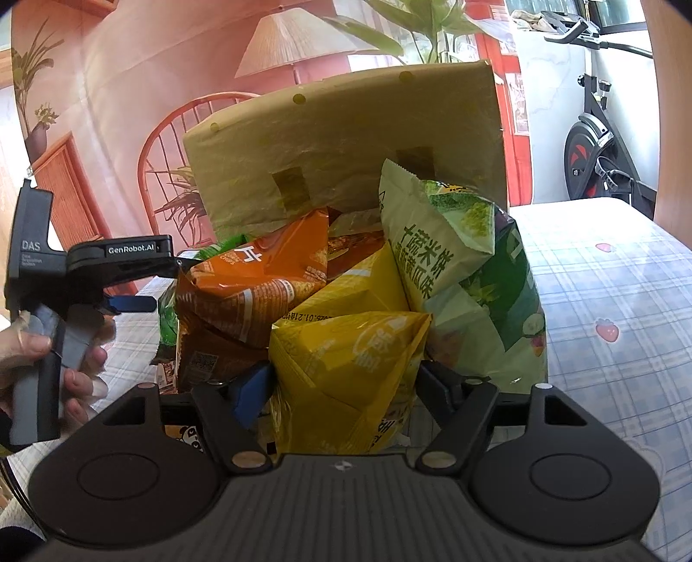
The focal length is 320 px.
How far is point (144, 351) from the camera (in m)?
0.362
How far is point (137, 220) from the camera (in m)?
0.644
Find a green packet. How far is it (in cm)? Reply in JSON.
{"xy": [459, 256], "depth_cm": 12.0}
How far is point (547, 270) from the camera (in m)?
0.304
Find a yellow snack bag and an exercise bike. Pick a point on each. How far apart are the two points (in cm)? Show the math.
Yellow snack bag: pixel (342, 397), depth ≈ 11.1 cm
Exercise bike: pixel (599, 166), depth ≈ 67.8 cm
Difference across the image ≈ 85.4 cm
Depth difference = 67.8 − 11.1 = 56.7 cm
Distance = √(difference across the image² + depth difference²) = √(85.4² + 56.7²) = 102.5 cm
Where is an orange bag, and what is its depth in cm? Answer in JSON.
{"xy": [248, 285], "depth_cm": 14.9}
